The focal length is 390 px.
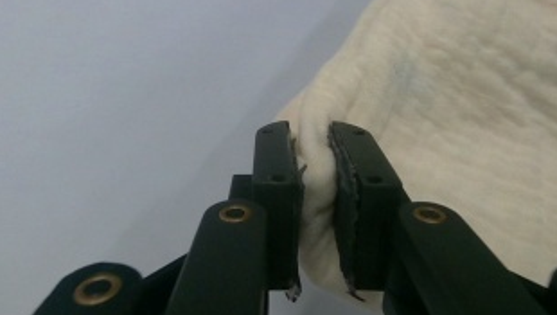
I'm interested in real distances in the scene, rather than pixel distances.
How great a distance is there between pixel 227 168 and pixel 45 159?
7.6 centimetres

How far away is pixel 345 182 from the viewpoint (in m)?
0.09

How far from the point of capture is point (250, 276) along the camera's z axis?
61mm

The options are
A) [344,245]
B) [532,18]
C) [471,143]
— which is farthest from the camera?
[532,18]

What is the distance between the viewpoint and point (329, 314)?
133mm

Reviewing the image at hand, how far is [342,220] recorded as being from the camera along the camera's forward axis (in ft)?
0.30

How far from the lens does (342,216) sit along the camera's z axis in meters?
0.09

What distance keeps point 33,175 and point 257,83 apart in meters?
0.10

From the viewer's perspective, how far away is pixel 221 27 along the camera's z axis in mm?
192

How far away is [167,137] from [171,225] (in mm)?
39

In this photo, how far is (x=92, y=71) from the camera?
0.18 m

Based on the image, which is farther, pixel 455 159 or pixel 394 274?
pixel 455 159

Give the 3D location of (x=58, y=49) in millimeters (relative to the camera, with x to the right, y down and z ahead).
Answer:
(-106, -52, 188)

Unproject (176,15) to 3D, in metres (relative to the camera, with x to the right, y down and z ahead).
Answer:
(-0.051, -0.071, 0.197)

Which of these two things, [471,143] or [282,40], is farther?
[282,40]

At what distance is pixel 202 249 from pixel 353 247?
3.4cm

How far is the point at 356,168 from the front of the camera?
0.09 metres

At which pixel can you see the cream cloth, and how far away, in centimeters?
(532,103), 16.4 centimeters
